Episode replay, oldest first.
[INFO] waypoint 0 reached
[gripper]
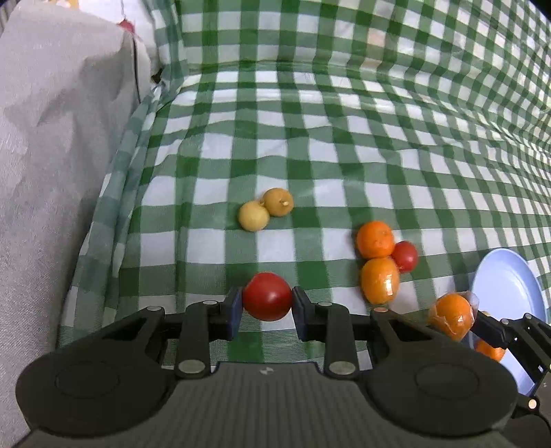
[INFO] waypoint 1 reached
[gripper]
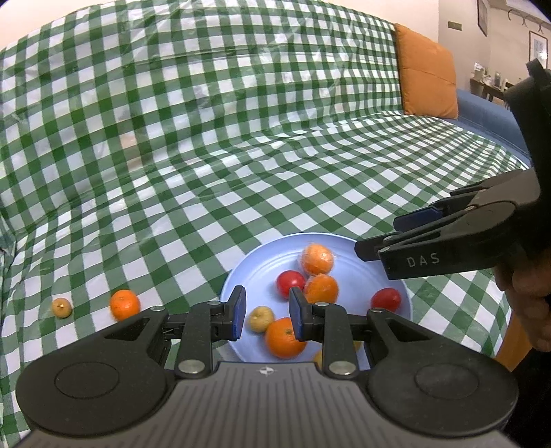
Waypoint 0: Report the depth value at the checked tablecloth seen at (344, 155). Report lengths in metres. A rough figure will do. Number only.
0.28

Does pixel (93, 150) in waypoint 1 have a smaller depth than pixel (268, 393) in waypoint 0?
no

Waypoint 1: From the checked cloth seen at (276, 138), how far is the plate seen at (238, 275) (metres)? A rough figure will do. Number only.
0.43

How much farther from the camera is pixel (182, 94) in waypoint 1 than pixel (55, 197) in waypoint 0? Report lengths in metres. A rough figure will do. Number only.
0.34

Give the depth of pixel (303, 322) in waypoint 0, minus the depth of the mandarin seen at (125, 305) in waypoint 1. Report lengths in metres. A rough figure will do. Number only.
-0.14

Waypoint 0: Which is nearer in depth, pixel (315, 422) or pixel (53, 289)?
pixel (315, 422)

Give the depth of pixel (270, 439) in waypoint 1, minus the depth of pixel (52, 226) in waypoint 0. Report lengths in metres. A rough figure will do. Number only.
-0.10

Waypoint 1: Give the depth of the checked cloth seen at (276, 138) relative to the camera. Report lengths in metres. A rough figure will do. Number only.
0.61

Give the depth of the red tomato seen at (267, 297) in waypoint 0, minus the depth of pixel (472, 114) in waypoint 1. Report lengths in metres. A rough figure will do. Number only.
-0.79

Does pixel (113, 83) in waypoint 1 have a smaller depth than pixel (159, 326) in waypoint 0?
no

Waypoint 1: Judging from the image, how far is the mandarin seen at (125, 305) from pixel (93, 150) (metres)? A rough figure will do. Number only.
0.35

